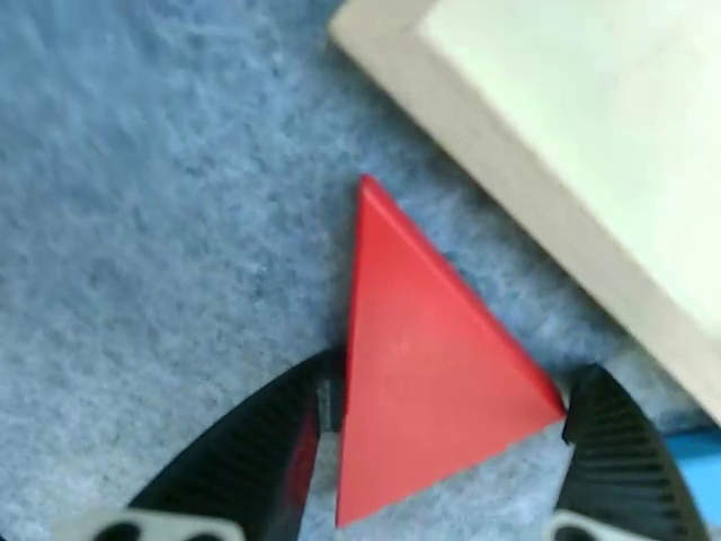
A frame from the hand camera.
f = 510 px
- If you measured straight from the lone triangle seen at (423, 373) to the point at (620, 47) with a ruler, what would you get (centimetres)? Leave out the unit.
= 6.6
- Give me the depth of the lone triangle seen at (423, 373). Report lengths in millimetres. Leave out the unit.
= 103
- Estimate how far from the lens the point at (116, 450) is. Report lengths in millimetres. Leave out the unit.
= 133
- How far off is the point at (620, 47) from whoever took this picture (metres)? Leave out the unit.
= 0.076
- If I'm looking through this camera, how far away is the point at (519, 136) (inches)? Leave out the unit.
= 3.1
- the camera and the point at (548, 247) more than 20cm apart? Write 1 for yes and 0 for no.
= 0
